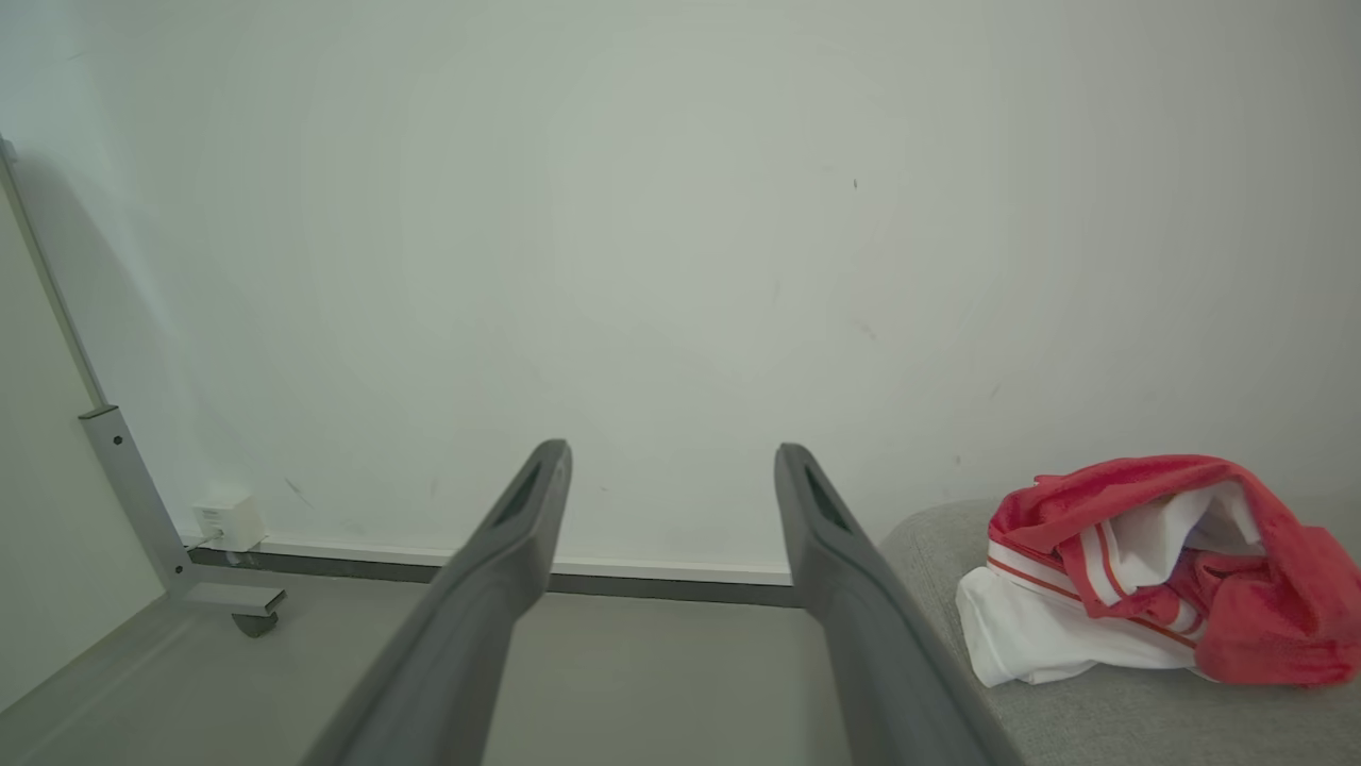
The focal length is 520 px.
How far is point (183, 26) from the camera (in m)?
0.594
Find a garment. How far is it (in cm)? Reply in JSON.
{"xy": [1160, 570], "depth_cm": 24.1}
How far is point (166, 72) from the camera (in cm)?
61.9
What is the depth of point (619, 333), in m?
0.663
